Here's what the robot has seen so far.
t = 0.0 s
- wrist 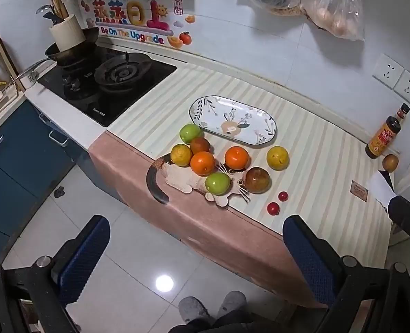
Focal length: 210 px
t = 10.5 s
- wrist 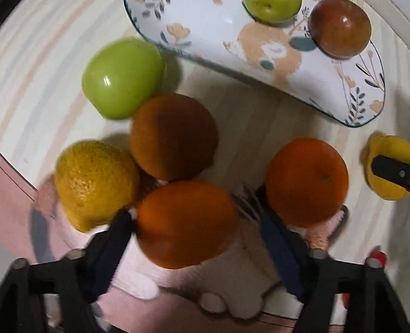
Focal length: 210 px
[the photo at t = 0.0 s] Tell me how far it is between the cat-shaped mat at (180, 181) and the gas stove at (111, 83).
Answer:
49.1 centimetres
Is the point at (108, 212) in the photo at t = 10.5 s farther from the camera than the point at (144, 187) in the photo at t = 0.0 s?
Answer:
no
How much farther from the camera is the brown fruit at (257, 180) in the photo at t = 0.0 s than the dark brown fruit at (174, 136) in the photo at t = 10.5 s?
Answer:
39.0 centimetres
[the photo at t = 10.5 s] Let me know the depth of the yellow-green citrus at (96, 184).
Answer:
10.3 centimetres
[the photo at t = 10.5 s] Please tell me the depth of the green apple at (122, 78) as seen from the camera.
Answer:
10.9 centimetres
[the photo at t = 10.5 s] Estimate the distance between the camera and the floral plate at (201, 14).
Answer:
15.6 centimetres
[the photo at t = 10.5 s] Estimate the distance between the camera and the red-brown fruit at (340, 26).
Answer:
12.3 centimetres
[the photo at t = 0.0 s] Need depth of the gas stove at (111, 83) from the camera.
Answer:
71.2 centimetres
